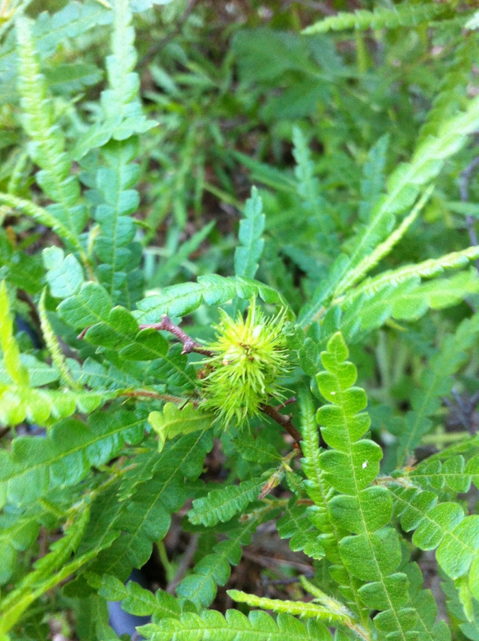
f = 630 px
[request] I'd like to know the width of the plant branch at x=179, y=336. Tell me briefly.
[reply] Around 2 millimetres, I'd say.
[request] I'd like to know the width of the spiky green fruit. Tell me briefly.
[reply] Around 18 millimetres, I'd say.
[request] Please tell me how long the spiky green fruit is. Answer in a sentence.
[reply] It comes to about 27 millimetres.
